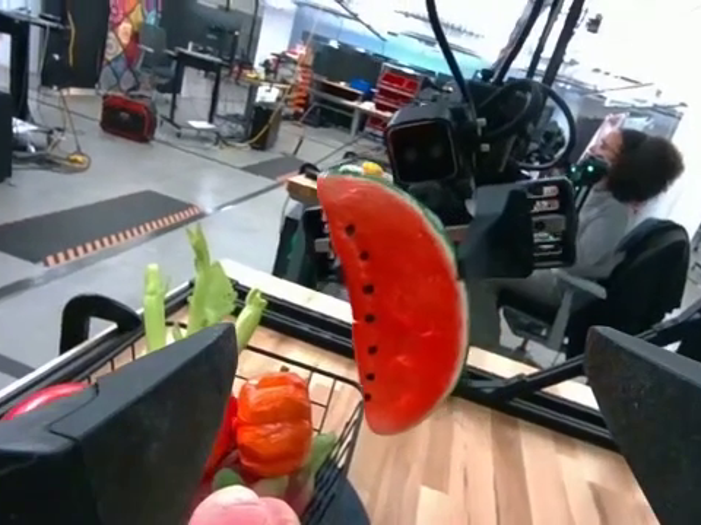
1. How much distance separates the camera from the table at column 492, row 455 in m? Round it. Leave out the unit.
0.6
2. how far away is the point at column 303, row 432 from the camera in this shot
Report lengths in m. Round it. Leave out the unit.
0.4
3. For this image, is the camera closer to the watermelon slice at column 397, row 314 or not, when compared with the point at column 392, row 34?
yes
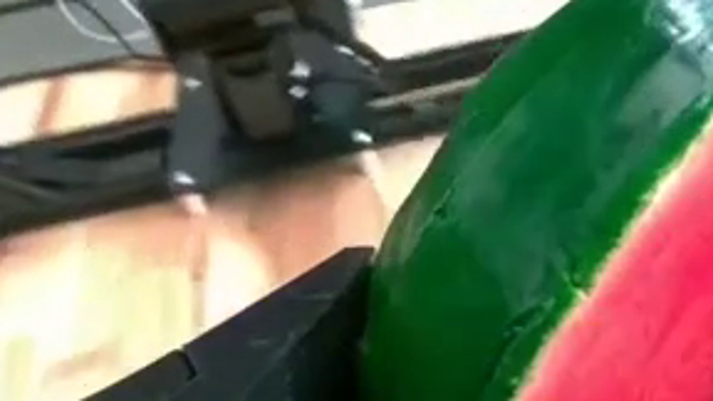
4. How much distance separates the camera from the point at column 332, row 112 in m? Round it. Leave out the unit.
0.5
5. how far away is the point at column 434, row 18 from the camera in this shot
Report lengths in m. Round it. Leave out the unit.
0.6
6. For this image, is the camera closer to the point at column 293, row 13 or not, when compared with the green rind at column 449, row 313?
no
